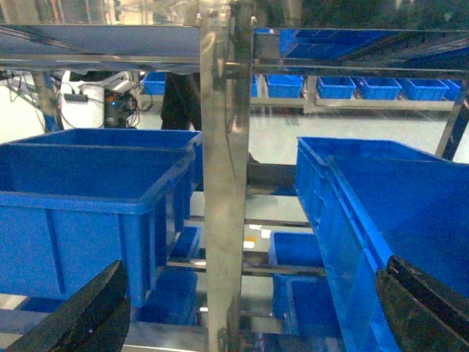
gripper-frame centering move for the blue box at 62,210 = left 9 in, down 6 in
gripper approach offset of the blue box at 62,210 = 10 in
